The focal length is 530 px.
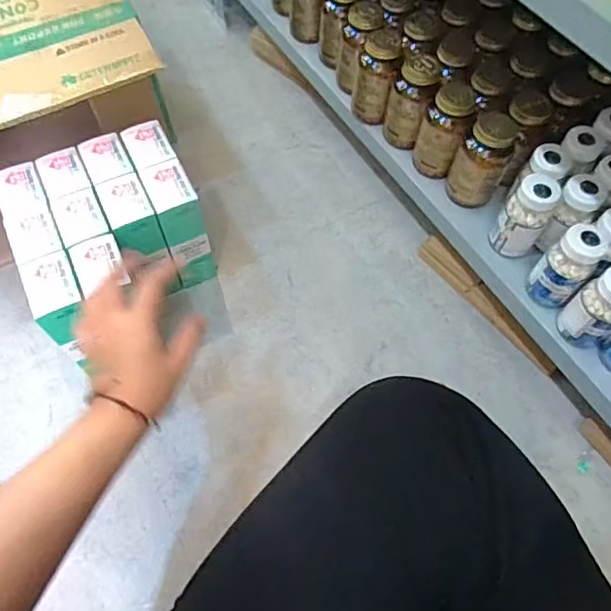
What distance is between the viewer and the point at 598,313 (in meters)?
0.533

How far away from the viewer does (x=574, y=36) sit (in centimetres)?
40.5

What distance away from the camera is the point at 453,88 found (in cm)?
61.9

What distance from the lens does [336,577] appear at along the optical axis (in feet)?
1.455

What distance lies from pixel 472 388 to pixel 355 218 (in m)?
0.309

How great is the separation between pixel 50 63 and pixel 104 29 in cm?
8.3

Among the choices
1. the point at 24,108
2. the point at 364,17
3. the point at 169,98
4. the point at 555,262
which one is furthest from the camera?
the point at 169,98

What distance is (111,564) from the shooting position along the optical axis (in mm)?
597

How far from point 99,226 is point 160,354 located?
0.230 metres

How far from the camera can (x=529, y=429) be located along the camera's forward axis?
2.181ft

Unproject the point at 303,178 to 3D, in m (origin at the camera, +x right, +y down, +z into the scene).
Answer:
(-0.003, -0.206, 0.865)

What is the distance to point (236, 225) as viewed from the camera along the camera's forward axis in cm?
80.6

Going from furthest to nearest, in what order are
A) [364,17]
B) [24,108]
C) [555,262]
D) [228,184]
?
[228,184], [364,17], [24,108], [555,262]

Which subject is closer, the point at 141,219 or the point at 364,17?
the point at 141,219

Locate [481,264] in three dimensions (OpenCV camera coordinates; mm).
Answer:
(214, -50, 648)

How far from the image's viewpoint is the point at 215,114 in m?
0.926

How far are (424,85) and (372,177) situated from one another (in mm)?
224

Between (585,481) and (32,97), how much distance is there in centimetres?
79.1

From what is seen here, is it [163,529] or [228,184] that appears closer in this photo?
[163,529]

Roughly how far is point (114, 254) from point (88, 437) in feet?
0.838

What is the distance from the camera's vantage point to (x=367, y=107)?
718 mm

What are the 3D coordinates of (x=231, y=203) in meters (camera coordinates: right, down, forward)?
(-0.114, -0.157, 0.820)

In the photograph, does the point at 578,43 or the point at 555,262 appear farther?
the point at 555,262
